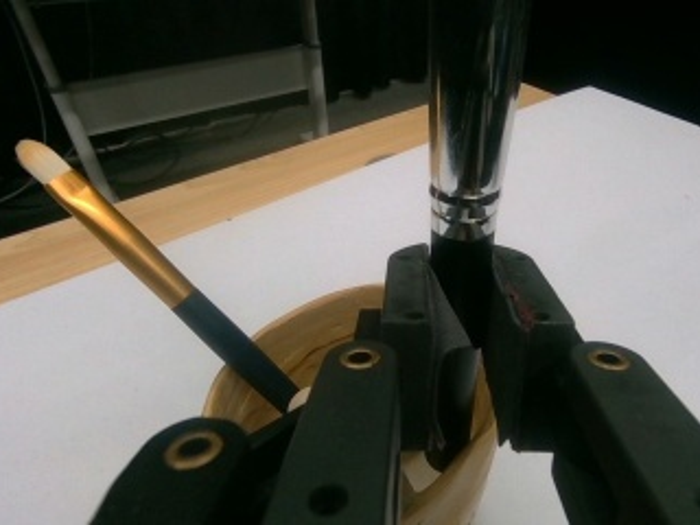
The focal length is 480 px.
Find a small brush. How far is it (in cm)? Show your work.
Pixel: (66, 184)
Edges: (21, 141), (289, 400)
Size in pixels = √((289 − 21)² + (400 − 141)²) = 373 px
True size ≈ 7.4 cm
Depth = focal length × true size / size in pixels = 480 × 7.4 / 373 = 9.5 cm
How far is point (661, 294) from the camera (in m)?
0.260
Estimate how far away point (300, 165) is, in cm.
39.5
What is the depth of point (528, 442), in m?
0.080
